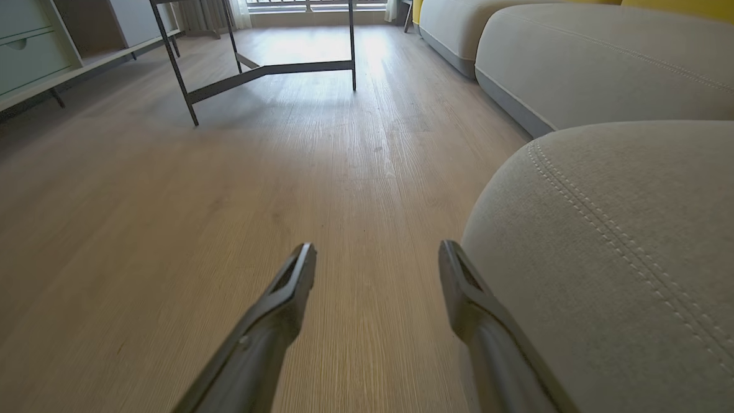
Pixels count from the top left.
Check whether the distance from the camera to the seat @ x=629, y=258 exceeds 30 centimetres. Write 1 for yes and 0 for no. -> 0
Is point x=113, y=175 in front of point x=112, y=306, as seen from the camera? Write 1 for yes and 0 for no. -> 0
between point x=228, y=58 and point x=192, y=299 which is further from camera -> point x=228, y=58
